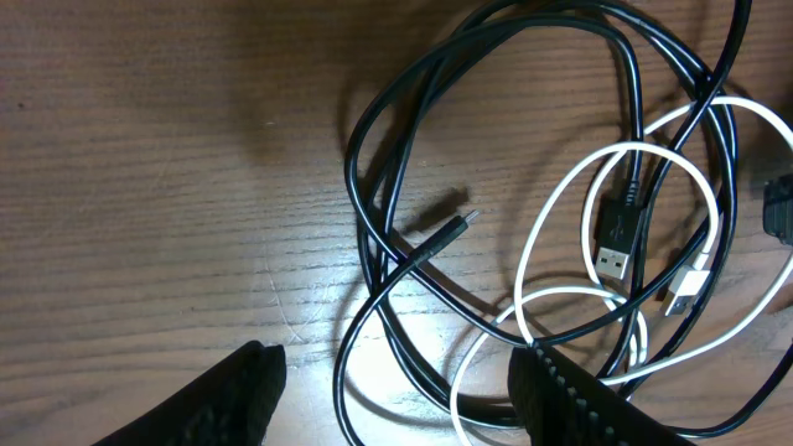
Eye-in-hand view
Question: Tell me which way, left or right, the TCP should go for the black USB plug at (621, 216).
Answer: right

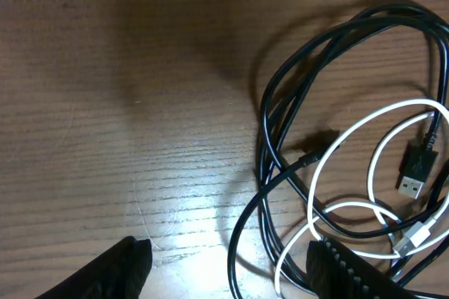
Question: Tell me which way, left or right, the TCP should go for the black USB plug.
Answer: right

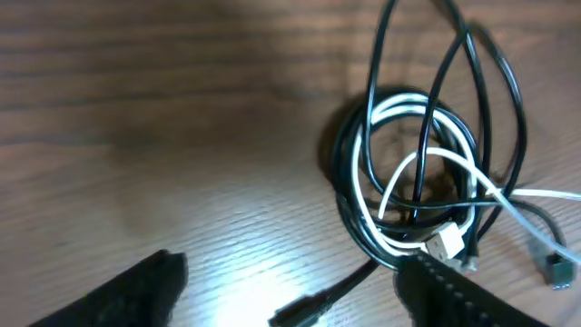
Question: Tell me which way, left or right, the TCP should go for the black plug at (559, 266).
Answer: right

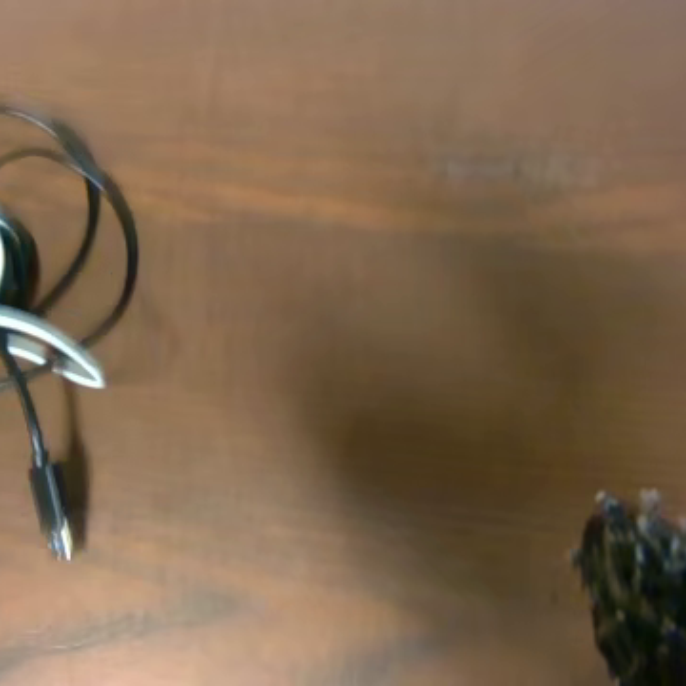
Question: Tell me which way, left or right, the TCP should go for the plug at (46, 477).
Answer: left

